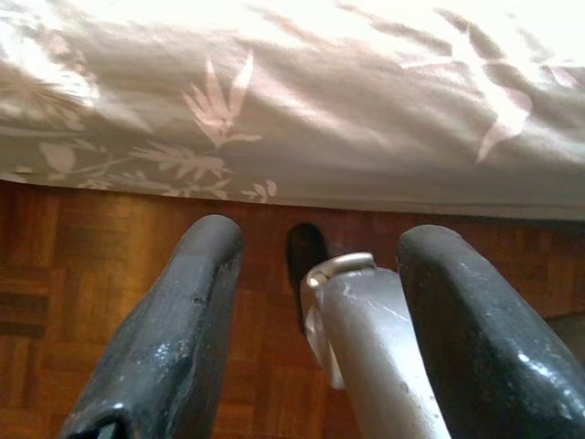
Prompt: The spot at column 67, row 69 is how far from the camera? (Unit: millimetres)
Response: ~241 millimetres

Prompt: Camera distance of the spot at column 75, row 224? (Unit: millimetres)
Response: ~654 millimetres

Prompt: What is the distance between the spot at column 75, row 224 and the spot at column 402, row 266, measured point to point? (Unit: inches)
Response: ~27.3 inches

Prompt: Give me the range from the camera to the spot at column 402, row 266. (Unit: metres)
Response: ~0.102 metres

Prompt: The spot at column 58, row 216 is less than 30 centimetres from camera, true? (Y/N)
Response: N

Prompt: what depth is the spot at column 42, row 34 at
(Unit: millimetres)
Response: ~234 millimetres

